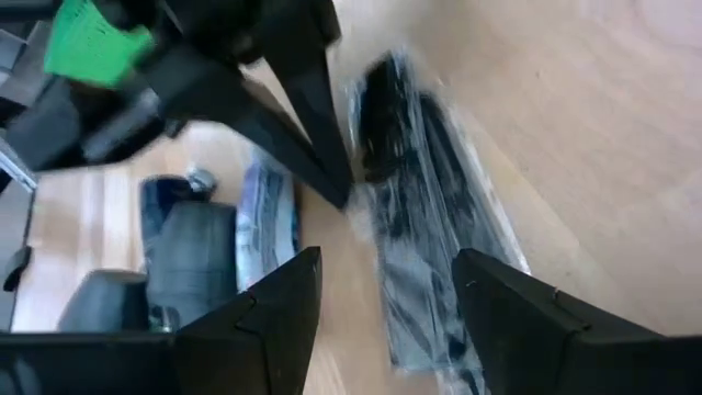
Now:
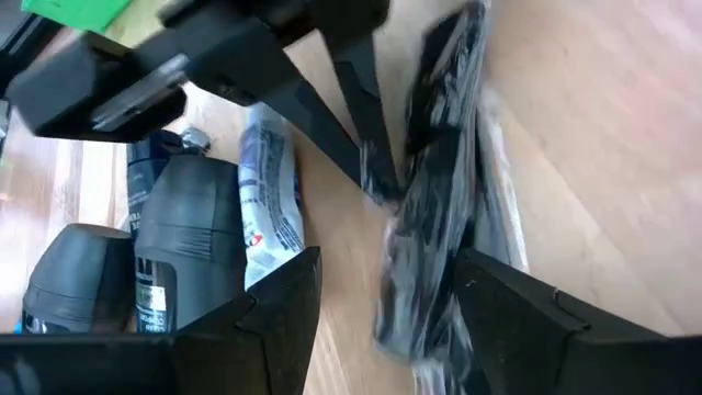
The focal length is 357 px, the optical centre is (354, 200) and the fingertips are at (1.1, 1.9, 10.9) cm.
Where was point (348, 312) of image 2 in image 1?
[351, 347]
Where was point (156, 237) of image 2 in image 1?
[164, 283]
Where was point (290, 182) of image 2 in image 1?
[287, 223]
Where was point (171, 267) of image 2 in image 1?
[178, 312]
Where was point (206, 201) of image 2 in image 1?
[206, 245]
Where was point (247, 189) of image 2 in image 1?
[243, 231]
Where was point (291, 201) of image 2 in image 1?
[287, 242]
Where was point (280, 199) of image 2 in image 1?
[275, 241]
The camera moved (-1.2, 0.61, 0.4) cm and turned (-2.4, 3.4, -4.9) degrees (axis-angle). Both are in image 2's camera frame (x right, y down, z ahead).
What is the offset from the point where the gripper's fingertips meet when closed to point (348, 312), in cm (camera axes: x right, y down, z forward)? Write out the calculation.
Same point in image 1: (351, 347)
Lens distortion: small
Without the rotation = (351, 347) rotated by (2.4, -3.4, 4.9) degrees = (318, 329)
Disparity in x = 318 - 348 = -30 px
Pixels from centre = 318 - 354 = -36 px
Depth = (focal length × move right - pixels from centre × move ahead) / disparity = (357 × (-1.2) - (-36) × 0.4) / (-30) = (-428.4 - (-14.4)) / (-30) = -414 / (-30) = 13.8 cm
Right of the camera = (x - centre x) × depth / focal length = (348 - 354) × 13.8 / 357 = -0.2 cm
Down from the camera = (y - centre y) × depth / focal length = (312 - 200) × 13.8 / 357 = 4.3 cm
From the fingertips = (right, down, depth) - fingertips = (-0.2, 4.3, 13.8) - (1.1, 1.9, 10.9) = (-1.3, 2.4, 2.9) cm
Would closing now pinch that exact spot? no
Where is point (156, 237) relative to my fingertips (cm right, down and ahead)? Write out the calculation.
Same point in image 1: (164, 283)
Lens distortion: small
Without the rotation = (164, 283) rotated by (2.4, -3.4, 4.9) degrees = (132, 252)
Disparity in x = 132 - 156 = -24 px
Pixels from centre = 132 - 354 = -222 px
Depth = (focal length × move right - pixels from centre × move ahead) / disparity = (357 × (-1.2) - (-222) × 0.4) / (-24) = (-428.4 - (-88.8)) / (-24) = -339.6 / (-24) = 14.2 cm
Right of the camera = (x - centre x) × depth / focal length = (156 - 354) × 14.2 / 357 = -7.9 cm
Down from the camera = (y - centre y) × depth / focal length = (237 - 200) × 14.2 / 357 = 1.5 cm
From the fingertips = (right, down, depth) - fingertips = (-7.9, 1.5, 14.2) - (1.1, 1.9, 10.9) = (-9.0, -0.4, 3.3) cm
Would closing now pinch that exact spot? no
